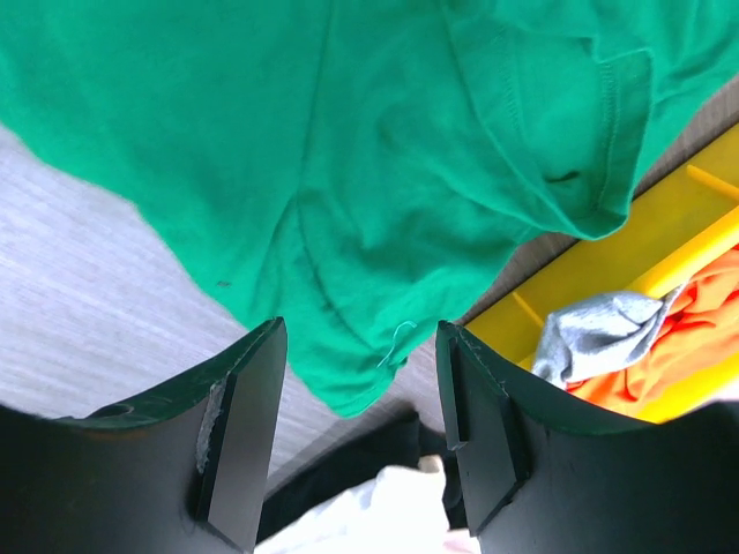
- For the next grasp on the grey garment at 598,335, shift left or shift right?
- Right.
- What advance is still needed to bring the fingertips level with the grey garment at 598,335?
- 3.8 cm.
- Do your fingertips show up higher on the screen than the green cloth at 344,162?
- No.
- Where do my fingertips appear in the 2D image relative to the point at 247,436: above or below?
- Above.
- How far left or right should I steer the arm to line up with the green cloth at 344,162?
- Left 0.8 cm.
